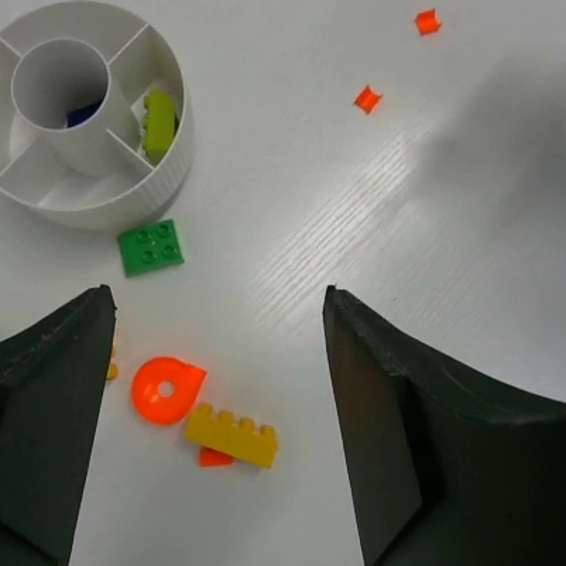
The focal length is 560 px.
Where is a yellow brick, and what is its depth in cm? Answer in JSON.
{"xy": [215, 429], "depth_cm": 37.9}
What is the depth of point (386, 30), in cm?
46.9
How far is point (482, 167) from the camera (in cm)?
44.3
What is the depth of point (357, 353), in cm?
10.9
